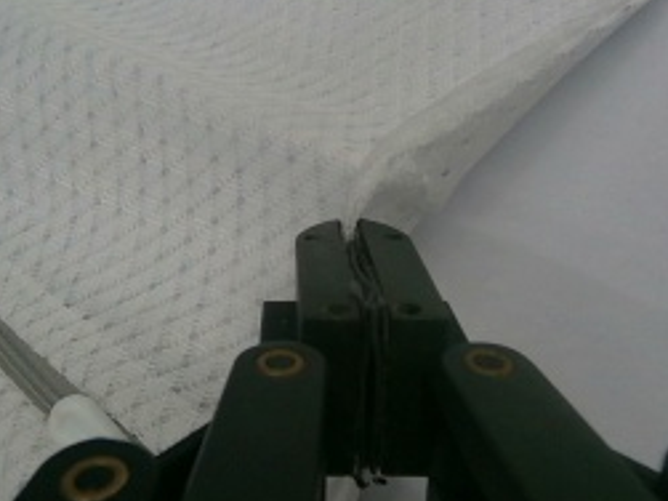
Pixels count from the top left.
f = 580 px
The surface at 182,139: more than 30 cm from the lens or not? nope
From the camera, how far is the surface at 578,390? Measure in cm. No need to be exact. 12
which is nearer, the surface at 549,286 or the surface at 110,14 surface at 549,286
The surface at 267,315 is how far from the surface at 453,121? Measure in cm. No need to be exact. 6
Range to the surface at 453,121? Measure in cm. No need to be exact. 12
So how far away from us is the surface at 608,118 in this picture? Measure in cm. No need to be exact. 14
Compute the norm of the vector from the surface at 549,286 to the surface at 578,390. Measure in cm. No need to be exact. 2
